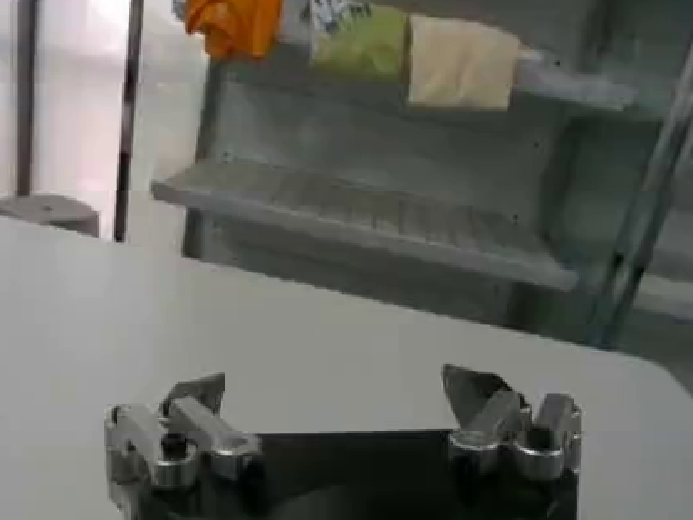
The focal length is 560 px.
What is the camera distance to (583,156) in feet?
4.540

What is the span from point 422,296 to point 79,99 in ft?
4.058

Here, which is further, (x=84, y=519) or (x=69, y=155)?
(x=69, y=155)

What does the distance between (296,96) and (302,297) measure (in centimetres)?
97.5

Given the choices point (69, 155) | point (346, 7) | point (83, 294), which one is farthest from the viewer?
point (69, 155)

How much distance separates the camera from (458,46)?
104.1cm

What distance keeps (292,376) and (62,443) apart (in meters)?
0.177

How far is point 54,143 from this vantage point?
1.793 metres

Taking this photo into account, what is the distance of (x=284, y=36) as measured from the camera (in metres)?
1.071

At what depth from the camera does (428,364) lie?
513 millimetres

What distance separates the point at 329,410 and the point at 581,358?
323mm

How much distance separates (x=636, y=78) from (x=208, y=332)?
1158mm

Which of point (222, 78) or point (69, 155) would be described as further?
point (69, 155)

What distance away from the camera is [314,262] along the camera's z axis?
1.542 m

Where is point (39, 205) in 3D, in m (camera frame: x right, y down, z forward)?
(-0.923, -0.163, 1.628)

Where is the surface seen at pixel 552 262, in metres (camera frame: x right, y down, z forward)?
(0.441, 0.006, 1.205)

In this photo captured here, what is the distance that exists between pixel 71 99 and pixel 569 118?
4.858ft

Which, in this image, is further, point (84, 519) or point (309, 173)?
point (309, 173)

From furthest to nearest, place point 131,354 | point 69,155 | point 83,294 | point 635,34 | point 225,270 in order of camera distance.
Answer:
point 69,155 → point 635,34 → point 225,270 → point 83,294 → point 131,354

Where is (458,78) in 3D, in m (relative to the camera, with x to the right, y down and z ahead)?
(0.210, -0.341, 1.054)

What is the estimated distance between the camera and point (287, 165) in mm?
1509

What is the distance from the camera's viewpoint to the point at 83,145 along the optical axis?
5.836 ft

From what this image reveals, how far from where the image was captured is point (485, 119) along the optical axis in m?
1.417
